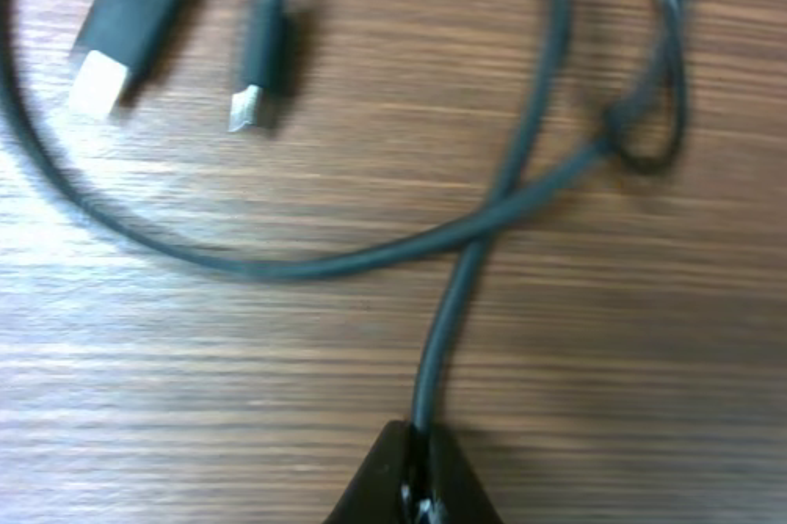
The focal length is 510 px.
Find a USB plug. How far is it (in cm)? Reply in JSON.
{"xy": [135, 11], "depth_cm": 9.5}
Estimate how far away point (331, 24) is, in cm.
9.9
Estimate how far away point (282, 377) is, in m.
0.097
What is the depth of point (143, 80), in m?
0.096
